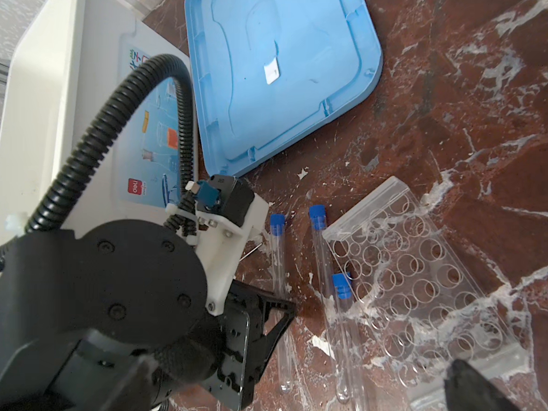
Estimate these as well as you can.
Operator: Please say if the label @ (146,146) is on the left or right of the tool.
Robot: Left
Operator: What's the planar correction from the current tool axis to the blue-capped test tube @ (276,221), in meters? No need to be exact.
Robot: 0.02m left / 0.09m down
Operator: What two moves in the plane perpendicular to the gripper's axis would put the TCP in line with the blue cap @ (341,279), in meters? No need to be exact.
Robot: 0.04m right / 0.10m down
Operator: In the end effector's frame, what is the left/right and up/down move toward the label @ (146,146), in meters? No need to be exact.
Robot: 0.17m left / 0.03m down
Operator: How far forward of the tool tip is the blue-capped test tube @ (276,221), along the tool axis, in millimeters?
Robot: About 232mm
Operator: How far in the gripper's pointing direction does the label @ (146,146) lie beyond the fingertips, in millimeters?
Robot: About 287mm
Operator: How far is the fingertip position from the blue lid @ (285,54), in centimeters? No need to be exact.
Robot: About 34cm
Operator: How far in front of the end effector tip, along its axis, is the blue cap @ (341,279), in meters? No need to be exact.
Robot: About 0.15m
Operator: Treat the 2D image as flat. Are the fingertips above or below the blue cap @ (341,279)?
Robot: Below
